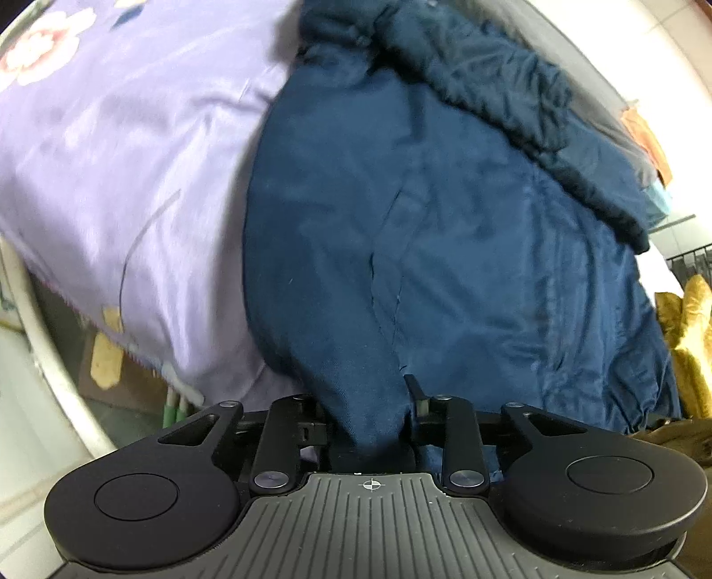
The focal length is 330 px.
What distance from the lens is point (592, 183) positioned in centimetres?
33.5

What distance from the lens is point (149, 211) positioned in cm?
15.6

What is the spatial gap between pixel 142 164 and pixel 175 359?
0.408 ft

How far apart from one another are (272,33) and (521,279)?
0.326 metres

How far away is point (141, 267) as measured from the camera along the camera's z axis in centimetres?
15.2

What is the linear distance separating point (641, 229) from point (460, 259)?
0.380m

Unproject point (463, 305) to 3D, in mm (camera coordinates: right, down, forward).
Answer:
(65, 1, 216)

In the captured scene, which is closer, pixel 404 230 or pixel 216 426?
pixel 216 426

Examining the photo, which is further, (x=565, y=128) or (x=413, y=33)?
(x=565, y=128)

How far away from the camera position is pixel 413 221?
8.26 inches

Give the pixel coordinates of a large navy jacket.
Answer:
(400,223)

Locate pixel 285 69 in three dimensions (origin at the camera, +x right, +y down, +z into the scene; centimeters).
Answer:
(-6.9, -19.8, 22.0)

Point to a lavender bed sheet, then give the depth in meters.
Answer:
(111,178), 0.148 meters

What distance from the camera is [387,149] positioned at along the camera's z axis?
0.700 feet

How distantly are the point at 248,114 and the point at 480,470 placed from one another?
244 millimetres

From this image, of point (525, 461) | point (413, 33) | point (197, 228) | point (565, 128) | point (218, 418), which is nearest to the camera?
point (525, 461)

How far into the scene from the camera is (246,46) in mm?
211

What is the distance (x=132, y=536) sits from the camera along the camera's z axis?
0.035 meters

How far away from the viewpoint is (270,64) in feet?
0.705
